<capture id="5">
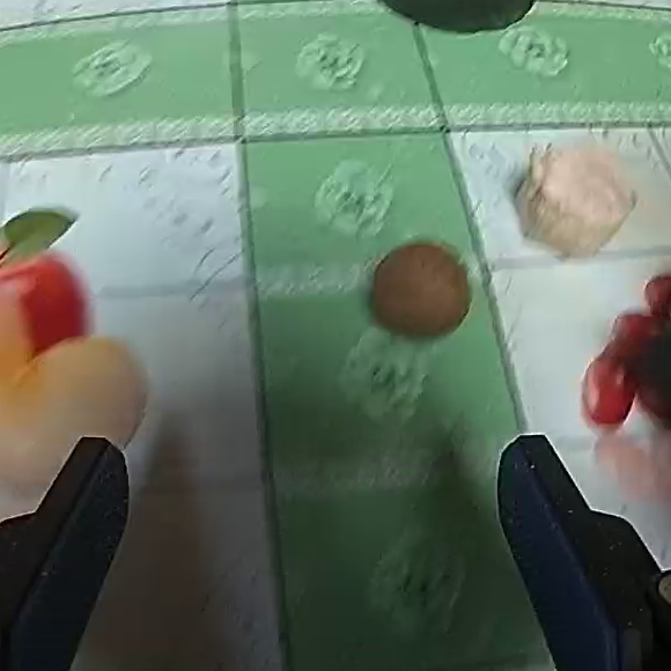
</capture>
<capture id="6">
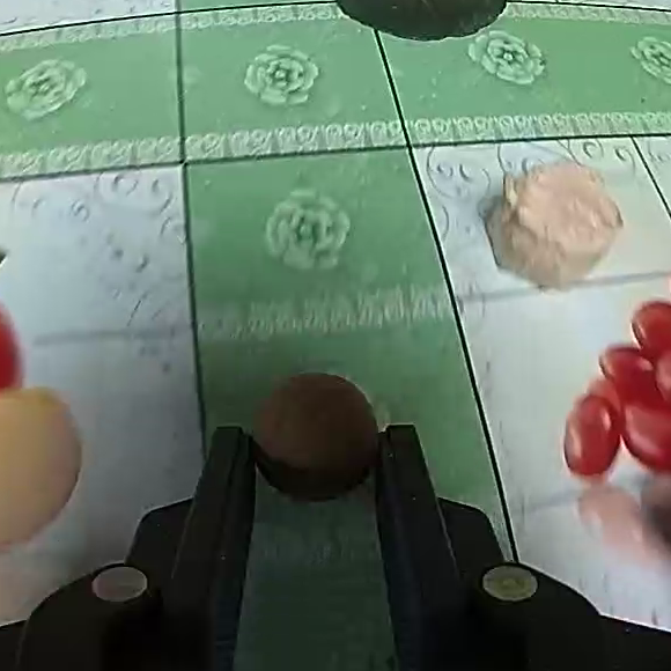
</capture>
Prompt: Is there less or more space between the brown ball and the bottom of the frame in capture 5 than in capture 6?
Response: More.

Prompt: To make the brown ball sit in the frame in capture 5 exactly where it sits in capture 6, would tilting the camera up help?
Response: Yes.

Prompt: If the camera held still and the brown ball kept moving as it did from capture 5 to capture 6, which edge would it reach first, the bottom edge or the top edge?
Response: The bottom edge.

